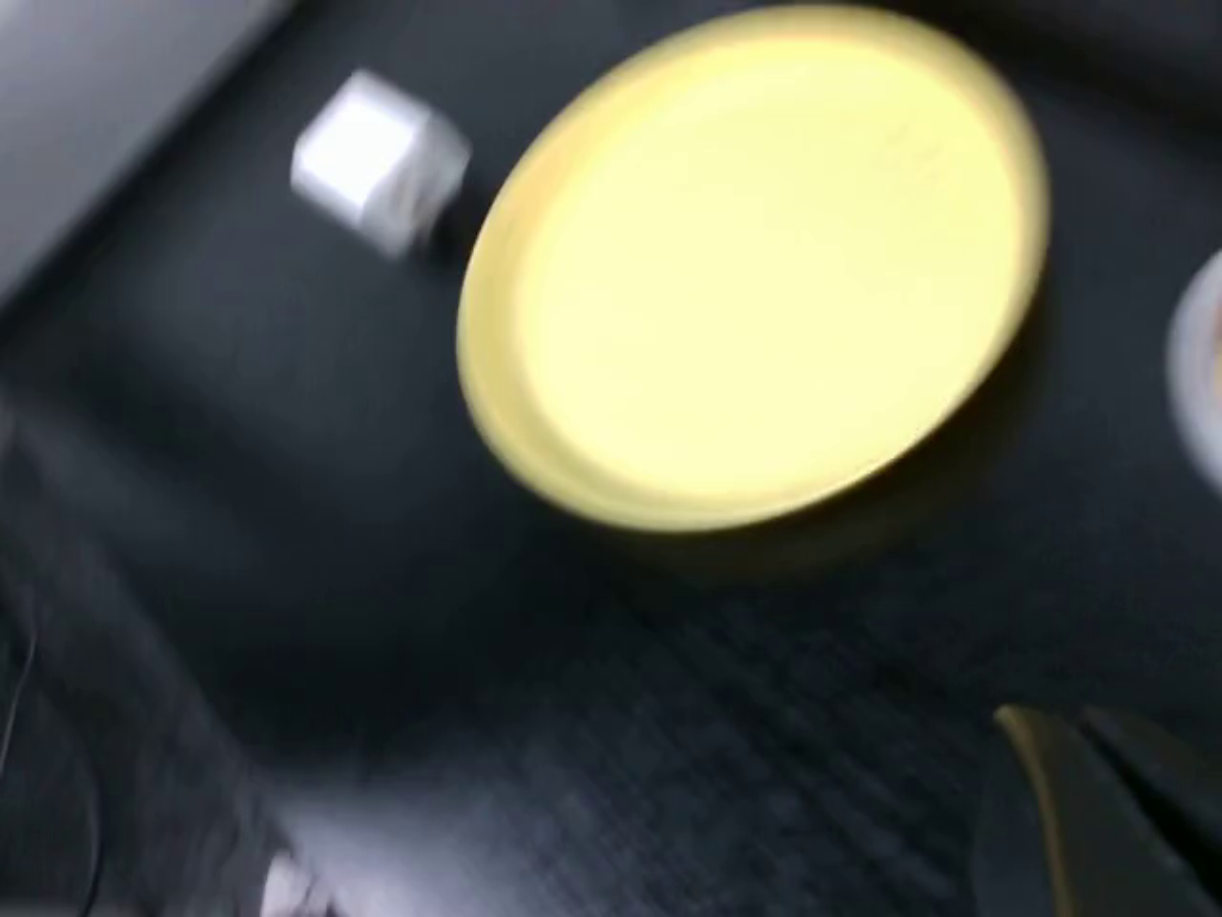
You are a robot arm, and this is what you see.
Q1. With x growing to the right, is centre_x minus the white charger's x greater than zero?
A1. yes

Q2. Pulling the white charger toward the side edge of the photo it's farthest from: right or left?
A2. right

